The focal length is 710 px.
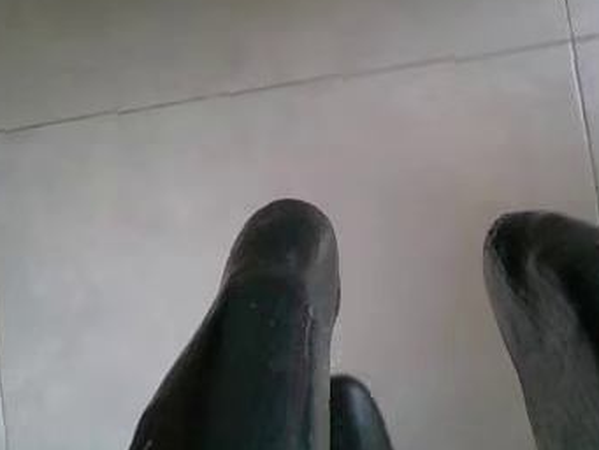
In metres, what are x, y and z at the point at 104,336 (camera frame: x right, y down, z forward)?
(-0.181, 0.103, 0.674)

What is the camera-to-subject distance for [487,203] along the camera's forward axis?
62.4 centimetres

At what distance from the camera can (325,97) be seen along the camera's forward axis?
2.114 feet

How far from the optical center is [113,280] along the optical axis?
26.51 inches

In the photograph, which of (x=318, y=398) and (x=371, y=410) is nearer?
(x=318, y=398)

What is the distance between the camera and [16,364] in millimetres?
687

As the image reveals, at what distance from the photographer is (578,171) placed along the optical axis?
616mm

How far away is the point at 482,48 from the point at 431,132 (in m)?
0.089

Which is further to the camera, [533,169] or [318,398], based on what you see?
[533,169]

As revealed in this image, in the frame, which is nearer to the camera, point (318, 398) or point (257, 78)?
point (318, 398)

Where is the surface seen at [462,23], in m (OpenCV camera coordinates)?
(0.149, -0.183, 0.630)

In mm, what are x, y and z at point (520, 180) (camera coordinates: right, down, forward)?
(199, -41, 622)

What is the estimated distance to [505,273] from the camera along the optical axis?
0.089 meters

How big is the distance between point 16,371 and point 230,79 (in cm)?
34.3

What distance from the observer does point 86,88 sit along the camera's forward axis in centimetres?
68.3

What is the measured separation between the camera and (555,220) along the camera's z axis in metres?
0.084

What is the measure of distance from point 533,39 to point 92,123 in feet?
1.367

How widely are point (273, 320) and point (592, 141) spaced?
2.019 feet

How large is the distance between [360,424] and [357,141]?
25.0 centimetres

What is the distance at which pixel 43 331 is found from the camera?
683 millimetres

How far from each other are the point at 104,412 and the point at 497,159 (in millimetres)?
431
